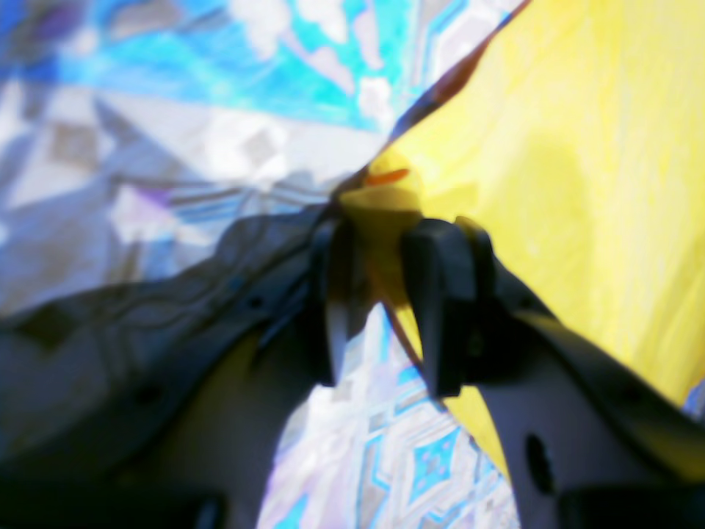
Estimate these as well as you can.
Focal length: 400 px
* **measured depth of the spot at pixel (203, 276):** 0.09 m
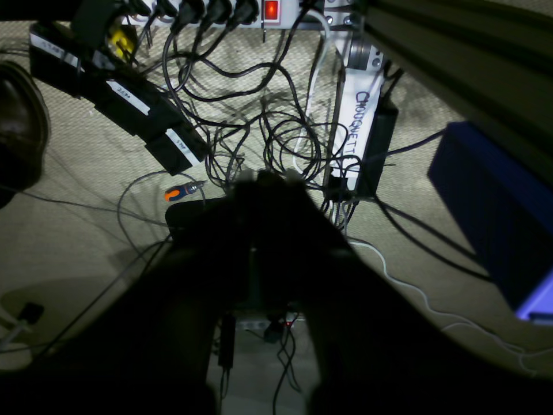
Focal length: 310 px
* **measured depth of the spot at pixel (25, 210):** 0.84 m
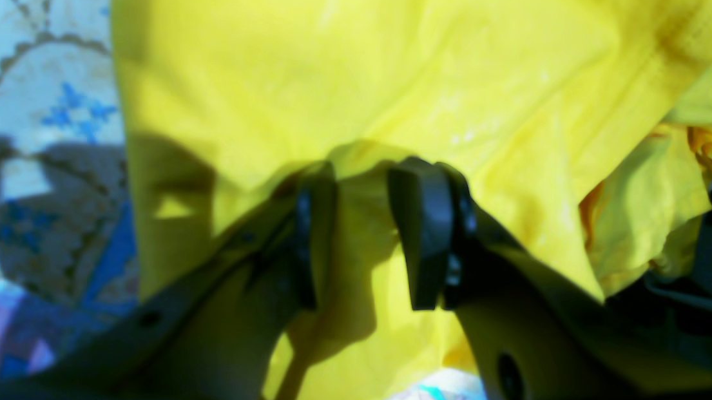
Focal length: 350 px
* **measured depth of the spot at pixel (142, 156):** 0.09 m
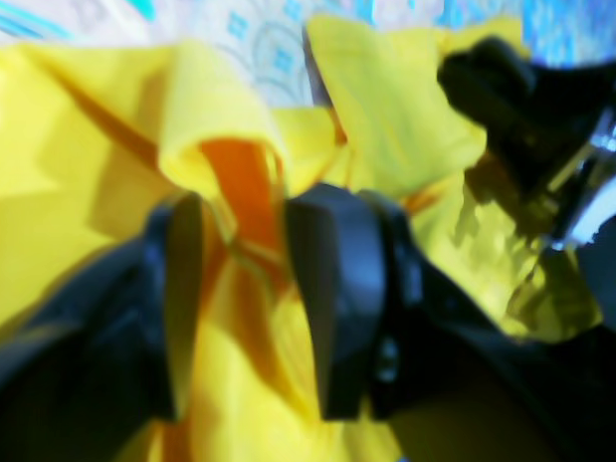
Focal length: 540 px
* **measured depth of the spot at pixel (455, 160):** 0.30 m
